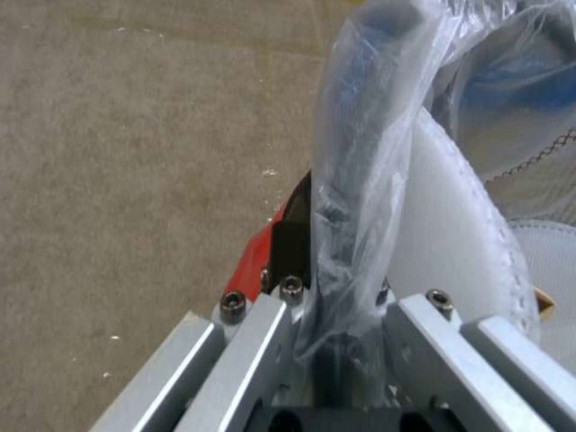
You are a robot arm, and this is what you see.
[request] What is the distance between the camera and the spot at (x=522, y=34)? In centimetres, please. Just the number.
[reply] 12.5
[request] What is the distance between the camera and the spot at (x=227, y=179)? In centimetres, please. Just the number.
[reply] 59.4
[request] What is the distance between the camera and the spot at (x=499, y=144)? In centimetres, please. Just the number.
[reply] 15.9
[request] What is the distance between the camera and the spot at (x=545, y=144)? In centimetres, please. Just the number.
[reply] 15.4
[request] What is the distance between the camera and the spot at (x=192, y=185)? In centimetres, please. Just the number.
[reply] 57.0
